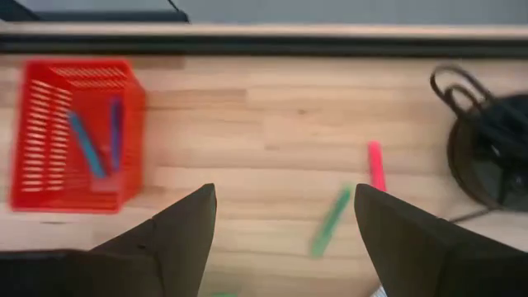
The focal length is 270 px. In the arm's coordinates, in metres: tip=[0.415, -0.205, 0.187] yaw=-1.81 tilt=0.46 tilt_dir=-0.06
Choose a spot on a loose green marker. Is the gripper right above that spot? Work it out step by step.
Loose green marker: pixel (330, 222)
Going straight down, the gripper lands at: (286, 182)
Offset right in the image ≈ 0.049 m
Offset up in the image ≈ -0.043 m
Image right, in the arm's axes = (cos(yaw), sin(yaw)) = (cos(-1.81), sin(-1.81)) = (-0.237, -0.972)
Image up, in the arm's axes = (-sin(yaw), cos(yaw)) = (0.972, -0.237)
Move = offset right × image right + offset up × image up = 0.049 × (-0.237, -0.972) + (-0.043) × (0.972, -0.237) = (-0.053, -0.037) m
New position = tip + move = (0.415, -0.205) + (-0.053, -0.037) = (0.362, -0.242) m
Distance to move = √((-0.053)² + (-0.037)²) = 0.065 m
Lined up (within 0.02 m)? 0.065 ≥ 0.02, so no
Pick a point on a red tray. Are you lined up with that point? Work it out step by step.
Red tray: pixel (41, 140)
Going straight down, the gripper lands at: (286, 182)
Offset right in the image ≈ -0.260 m
Offset up in the image ≈ 0.044 m
Image right, in the arm's axes = (cos(yaw), sin(yaw)) = (cos(-1.81), sin(-1.81)) = (-0.237, -0.972)
Image up, in the arm's axes = (-sin(yaw), cos(yaw)) = (0.972, -0.237)
Move = offset right × image right + offset up × image up = -0.260 × (-0.237, -0.972) + 0.044 × (0.972, -0.237) = (0.104, 0.242) m
New position = tip + move = (0.415, -0.205) + (0.104, 0.242) = (0.519, 0.037) m
Distance to move = √(0.104² + 0.242²) = 0.263 m
Lined up (within 0.02 m)? 0.263 ≥ 0.02, so no
